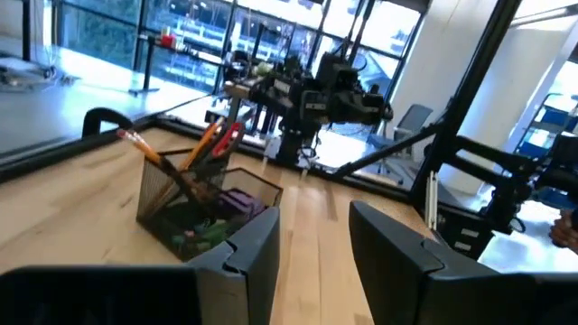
How far do the arm's fingertips sit from the organizer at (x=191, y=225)? Tell me briefly. Answer: 0.343m away.
